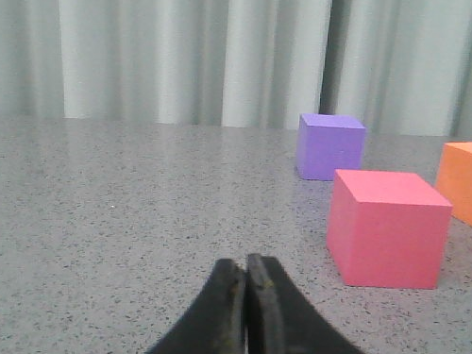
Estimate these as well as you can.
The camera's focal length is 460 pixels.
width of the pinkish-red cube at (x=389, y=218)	8 centimeters
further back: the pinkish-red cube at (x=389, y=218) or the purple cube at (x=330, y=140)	The purple cube
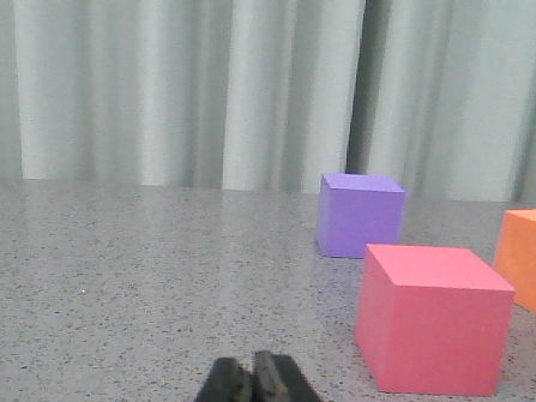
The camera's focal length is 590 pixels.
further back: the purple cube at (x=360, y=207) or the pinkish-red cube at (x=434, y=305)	The purple cube
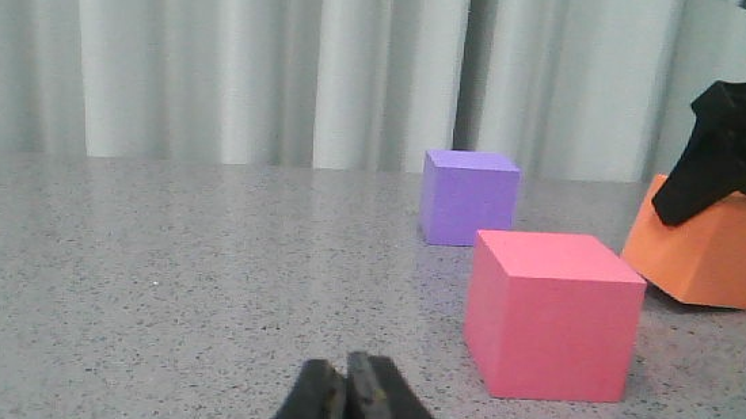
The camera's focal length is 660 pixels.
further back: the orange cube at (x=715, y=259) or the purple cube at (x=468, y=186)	The purple cube
